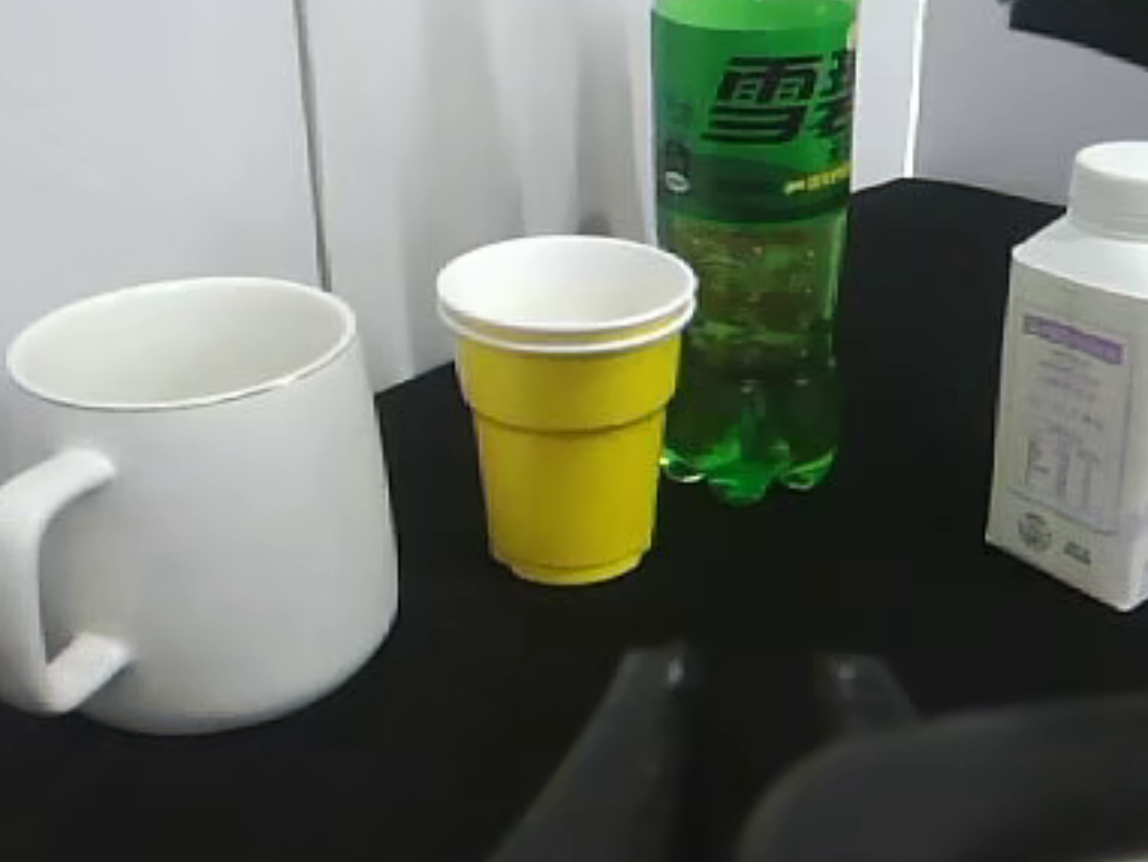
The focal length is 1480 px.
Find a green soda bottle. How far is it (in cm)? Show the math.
Location: (754, 28)
Opposite edges: (655, 96), (851, 96)
Span in the image = 851 - 655 = 196 px
True span ≈ 5.8 cm
Distance = focal length · true span / span in the image = 1480 · 5.8 / 196 = 43.8 cm
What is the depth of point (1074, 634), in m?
0.404
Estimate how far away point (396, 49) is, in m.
0.514
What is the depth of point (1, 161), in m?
0.409
